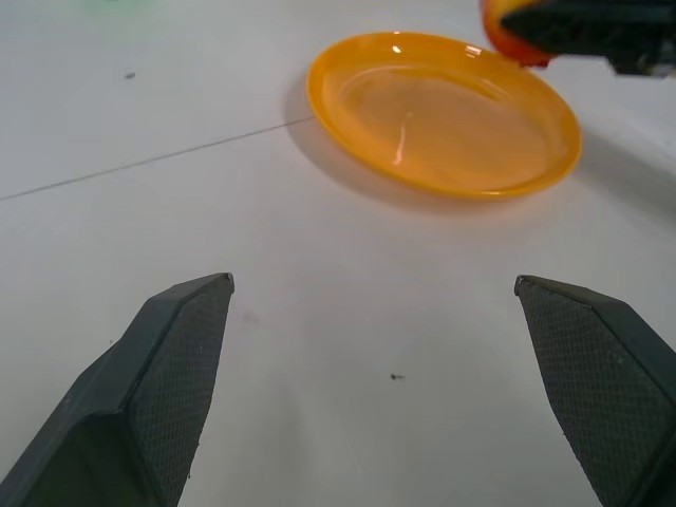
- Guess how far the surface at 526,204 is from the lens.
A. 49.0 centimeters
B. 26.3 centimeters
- B
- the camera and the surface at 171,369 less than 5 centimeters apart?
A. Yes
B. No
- B
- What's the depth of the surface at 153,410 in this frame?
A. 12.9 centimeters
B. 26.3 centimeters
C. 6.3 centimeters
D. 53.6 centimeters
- C
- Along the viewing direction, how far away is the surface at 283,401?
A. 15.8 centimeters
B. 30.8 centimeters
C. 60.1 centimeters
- A
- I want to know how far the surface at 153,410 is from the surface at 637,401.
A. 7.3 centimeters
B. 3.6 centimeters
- A
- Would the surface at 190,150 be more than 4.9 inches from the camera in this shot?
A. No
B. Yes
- B
